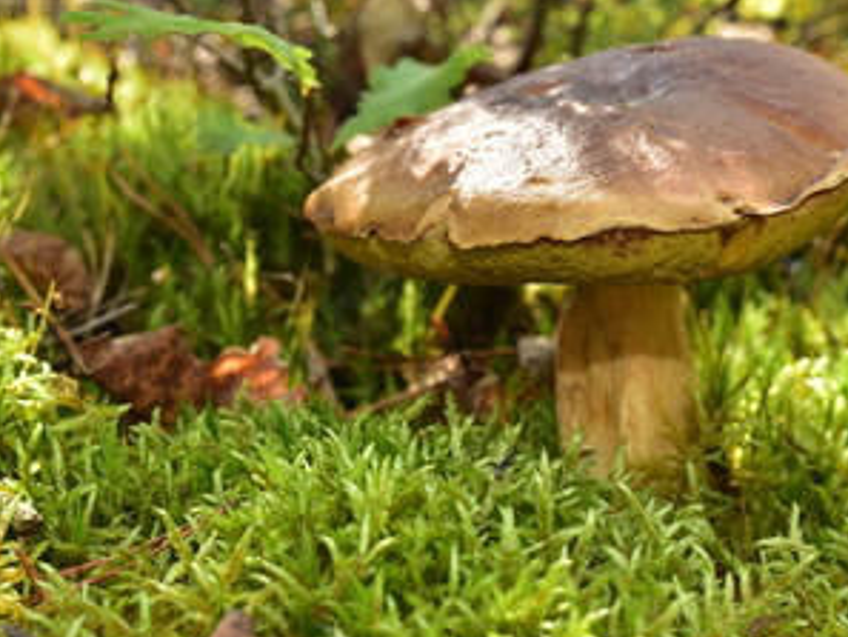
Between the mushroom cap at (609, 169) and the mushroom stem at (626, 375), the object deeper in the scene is the mushroom stem.
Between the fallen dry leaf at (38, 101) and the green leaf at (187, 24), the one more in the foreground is the green leaf.
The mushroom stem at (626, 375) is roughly 33 millimeters across.
